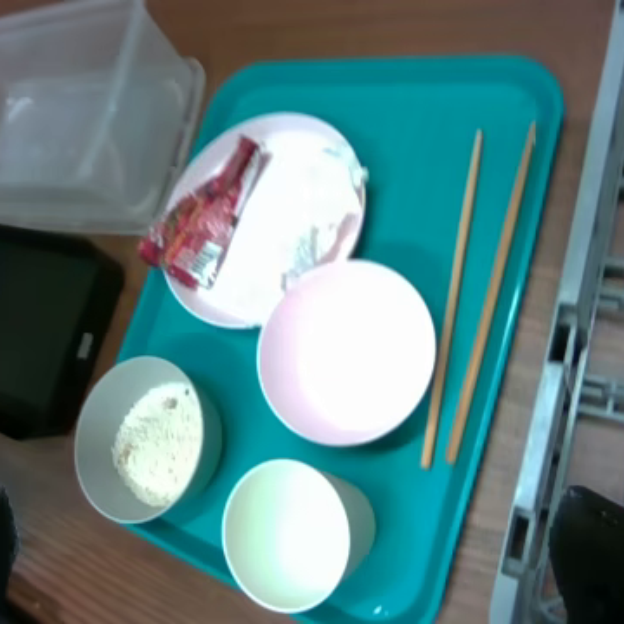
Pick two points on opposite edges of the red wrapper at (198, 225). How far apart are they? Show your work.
Physical size ≈ 12.9 cm
Opposite edges: (169, 273), (251, 141)
Size in pixels = sqrt((251 - 169)^2 + (273 - 141)^2) = 155 px
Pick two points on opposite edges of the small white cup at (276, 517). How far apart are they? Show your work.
Physical size ≈ 7.6 cm
Opposite edges: (238, 482), (342, 579)
Size in pixels = sqrt((342 - 238)^2 + (579 - 482)^2) = 142 px
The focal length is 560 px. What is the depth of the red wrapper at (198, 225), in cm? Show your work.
Depth = focal length * physical size / size in pixels = 560 * 12.9 / 155 = 46.6 cm
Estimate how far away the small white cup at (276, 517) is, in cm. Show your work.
Depth = focal length * physical size / size in pixels = 560 * 7.6 / 142 = 30.0 cm
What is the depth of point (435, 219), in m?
0.40
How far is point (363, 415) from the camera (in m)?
0.38
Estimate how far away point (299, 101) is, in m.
0.49
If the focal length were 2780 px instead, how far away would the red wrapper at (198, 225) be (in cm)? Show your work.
Depth = focal length * physical size / size in pixels = 2780 * 12.9 / 155 = 231.4 cm
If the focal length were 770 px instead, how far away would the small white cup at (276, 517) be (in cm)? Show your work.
Depth = focal length * physical size / size in pixels = 770 * 7.6 / 142 = 41.2 cm
